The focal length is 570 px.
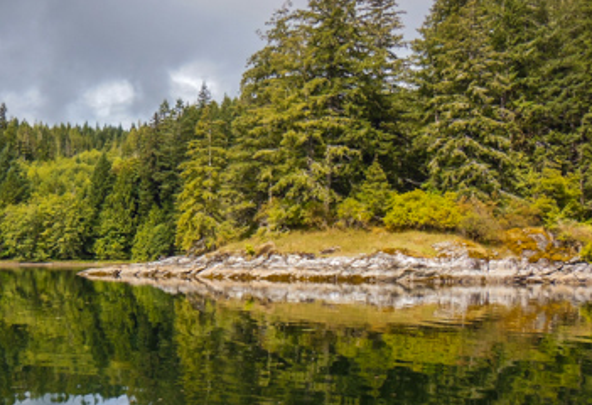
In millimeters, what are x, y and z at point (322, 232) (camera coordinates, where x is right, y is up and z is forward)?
(1994, -2407, 44435)

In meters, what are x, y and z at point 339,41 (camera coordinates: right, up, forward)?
(3.21, 12.22, 46.24)

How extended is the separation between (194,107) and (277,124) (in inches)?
1413

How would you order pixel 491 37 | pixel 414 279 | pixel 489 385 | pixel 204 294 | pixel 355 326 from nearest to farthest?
pixel 489 385 → pixel 355 326 → pixel 204 294 → pixel 414 279 → pixel 491 37

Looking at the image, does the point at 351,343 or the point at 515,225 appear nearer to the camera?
the point at 351,343

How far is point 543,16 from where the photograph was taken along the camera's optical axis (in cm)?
5577

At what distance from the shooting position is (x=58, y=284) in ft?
127

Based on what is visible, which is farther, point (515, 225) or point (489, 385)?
point (515, 225)

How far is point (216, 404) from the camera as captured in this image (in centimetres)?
957

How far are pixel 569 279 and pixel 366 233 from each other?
45.5ft

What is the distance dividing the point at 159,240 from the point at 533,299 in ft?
172

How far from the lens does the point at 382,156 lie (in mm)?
48208

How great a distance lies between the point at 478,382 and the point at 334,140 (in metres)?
34.5

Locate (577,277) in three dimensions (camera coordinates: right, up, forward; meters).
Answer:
(18.75, -5.20, 39.42)

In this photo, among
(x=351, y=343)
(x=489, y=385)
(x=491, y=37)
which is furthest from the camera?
(x=491, y=37)

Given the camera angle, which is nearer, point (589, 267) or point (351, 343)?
point (351, 343)

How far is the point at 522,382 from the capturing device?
1154cm

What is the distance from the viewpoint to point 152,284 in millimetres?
40546

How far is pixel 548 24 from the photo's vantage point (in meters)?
52.3

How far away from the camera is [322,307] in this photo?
80.7ft

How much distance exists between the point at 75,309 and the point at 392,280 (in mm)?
22216

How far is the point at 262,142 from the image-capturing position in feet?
161

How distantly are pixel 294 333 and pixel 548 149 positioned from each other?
37.2 metres
